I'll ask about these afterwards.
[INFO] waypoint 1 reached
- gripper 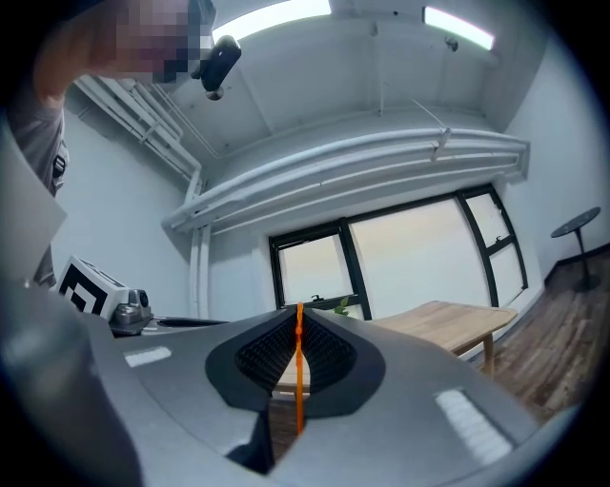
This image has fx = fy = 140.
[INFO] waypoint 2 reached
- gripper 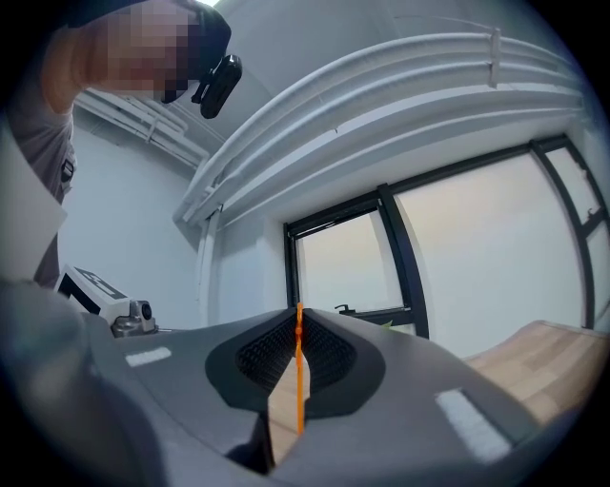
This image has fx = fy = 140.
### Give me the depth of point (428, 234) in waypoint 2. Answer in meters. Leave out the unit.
0.74

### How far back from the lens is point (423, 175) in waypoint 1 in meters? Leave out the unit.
1.18

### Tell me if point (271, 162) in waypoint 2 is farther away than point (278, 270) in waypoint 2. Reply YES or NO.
NO

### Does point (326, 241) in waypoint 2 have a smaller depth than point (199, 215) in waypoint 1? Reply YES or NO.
YES

